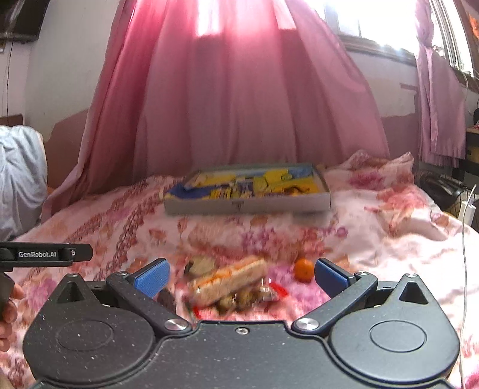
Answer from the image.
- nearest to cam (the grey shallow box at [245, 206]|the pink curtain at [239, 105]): The grey shallow box.
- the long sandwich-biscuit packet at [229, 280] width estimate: 4.4 centimeters.
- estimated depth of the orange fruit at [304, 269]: 33.9 centimeters.
